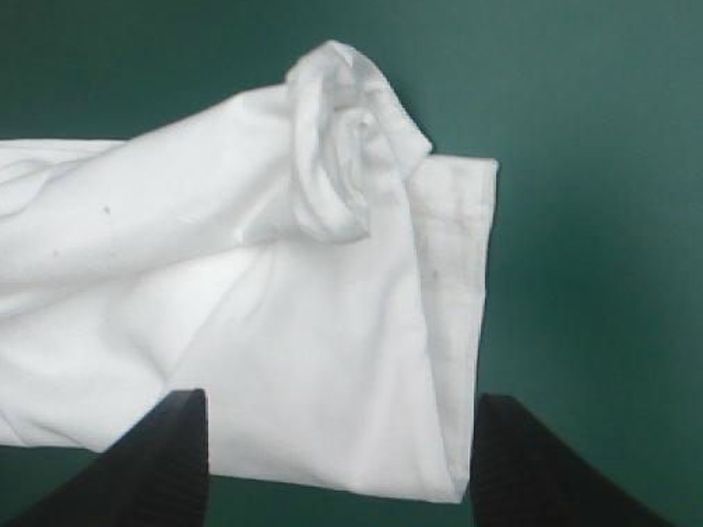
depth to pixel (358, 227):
20.9 centimetres
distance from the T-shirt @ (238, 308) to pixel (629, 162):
14.5 centimetres
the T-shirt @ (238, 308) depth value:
25.7 centimetres
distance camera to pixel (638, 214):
23.2 centimetres
